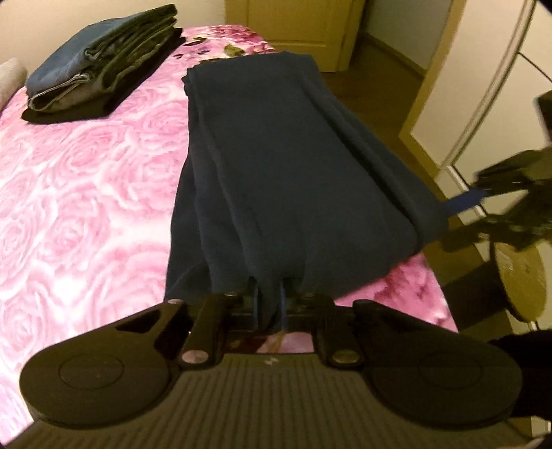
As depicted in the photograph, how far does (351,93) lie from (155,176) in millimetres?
1469

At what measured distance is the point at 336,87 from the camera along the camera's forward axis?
141.6cm

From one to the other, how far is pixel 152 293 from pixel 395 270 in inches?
9.43

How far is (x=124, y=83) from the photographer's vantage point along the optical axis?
0.350 meters

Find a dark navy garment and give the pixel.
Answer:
(276, 165)

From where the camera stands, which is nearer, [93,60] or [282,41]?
[93,60]

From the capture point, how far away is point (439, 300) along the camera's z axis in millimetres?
233

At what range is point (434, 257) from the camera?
0.889m

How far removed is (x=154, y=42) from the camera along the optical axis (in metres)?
0.395

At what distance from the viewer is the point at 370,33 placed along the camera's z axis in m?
1.909

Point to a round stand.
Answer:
[520, 276]

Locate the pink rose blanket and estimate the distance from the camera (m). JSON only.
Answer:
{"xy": [86, 190], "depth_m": 0.255}

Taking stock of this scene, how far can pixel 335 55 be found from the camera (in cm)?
143.3

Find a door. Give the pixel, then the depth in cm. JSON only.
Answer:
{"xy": [293, 20], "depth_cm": 116.4}

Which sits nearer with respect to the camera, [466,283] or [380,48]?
[466,283]

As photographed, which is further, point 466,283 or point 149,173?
point 466,283

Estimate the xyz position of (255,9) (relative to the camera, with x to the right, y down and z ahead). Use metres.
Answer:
(-0.089, -1.143, 1.067)

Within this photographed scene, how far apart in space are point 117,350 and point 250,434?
43 millimetres

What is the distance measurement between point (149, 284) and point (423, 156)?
1267mm

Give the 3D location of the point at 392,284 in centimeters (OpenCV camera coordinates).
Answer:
(12.4, 6.7, 24.3)

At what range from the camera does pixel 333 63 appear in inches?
58.20
